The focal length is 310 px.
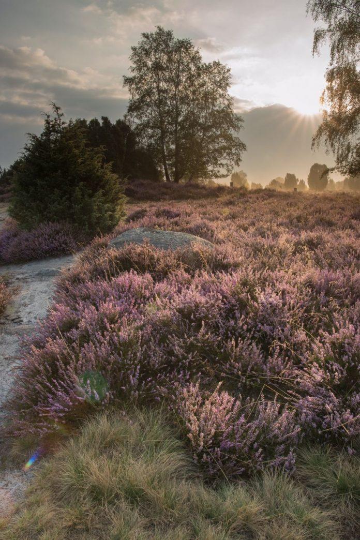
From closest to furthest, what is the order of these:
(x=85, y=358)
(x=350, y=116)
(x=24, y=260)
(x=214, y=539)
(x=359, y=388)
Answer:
(x=214, y=539), (x=359, y=388), (x=85, y=358), (x=24, y=260), (x=350, y=116)

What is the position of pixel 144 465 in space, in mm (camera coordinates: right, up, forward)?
(-214, -1184, 1883)

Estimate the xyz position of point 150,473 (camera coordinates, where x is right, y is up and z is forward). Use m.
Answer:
(-0.18, -1.21, 1.86)

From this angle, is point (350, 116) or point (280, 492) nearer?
point (280, 492)

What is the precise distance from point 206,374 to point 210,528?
126cm

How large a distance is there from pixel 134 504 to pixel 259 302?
85.3 inches

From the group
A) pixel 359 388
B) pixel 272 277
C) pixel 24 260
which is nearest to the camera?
pixel 359 388

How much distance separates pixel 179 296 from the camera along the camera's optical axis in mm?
3674

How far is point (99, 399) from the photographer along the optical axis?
7.77 feet

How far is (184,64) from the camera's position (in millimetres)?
27281

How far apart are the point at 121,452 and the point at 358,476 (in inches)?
56.5

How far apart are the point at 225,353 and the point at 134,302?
136 centimetres

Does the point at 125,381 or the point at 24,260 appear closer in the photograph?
the point at 125,381

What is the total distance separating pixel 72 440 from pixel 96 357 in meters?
0.76

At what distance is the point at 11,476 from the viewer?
2.04 m

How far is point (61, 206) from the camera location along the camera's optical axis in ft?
28.6

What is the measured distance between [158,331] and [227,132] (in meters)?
30.0

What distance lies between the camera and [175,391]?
8.38ft

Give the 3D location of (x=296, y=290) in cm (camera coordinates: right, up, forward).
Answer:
(135, -24, 362)

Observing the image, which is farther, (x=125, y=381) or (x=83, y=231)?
(x=83, y=231)

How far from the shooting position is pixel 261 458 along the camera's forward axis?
196 centimetres

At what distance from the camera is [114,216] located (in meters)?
9.80

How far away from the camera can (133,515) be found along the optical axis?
65.9 inches
